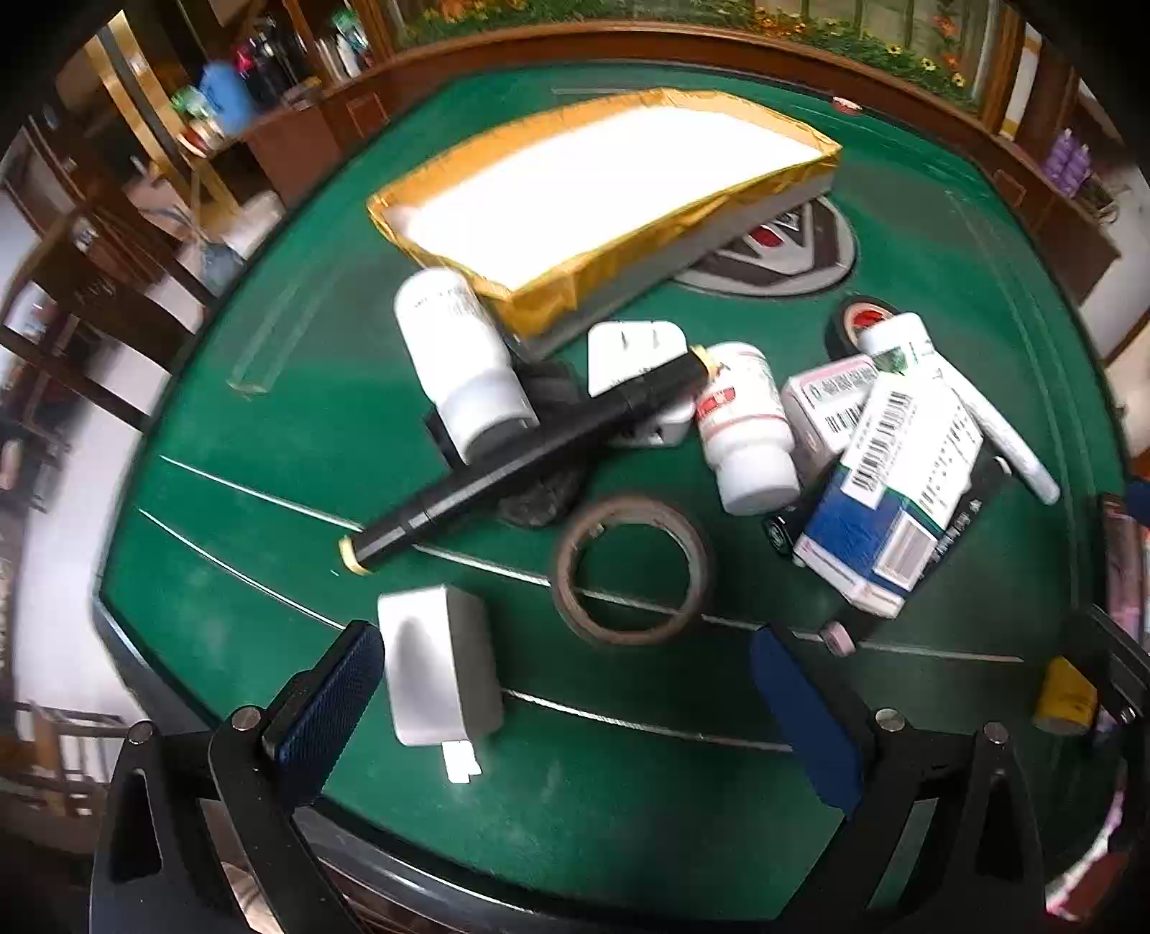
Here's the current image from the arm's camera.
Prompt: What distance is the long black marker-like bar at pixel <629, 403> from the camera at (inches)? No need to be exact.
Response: 5 in

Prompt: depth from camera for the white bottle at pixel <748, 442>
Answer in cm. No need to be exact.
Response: 14 cm

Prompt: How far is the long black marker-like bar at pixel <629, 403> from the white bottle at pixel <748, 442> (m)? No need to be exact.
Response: 0.04 m

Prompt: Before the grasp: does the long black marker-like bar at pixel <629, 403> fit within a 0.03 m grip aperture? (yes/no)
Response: yes

